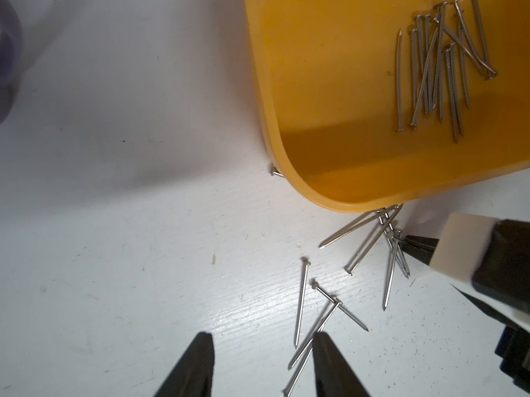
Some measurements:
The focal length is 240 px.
Question: what sideways move puts the gripper in line with the loose nail at pixel [300, 305]?
Answer: 30 millimetres right or so.

Question: Along the gripper's pointing direction, would the box at pixel [271, 110] lie beyond a 27 millimetres advance? Write 1 for yes and 0 for no.
Answer: 1

Question: The box at pixel [271, 110] — how much sideways and how much up or down to line up?
Answer: Shift 3 millimetres right and 75 millimetres up.

Question: Report the depth value at the loose nail at pixel [300, 305].
Answer: Somewhere near 205 millimetres.

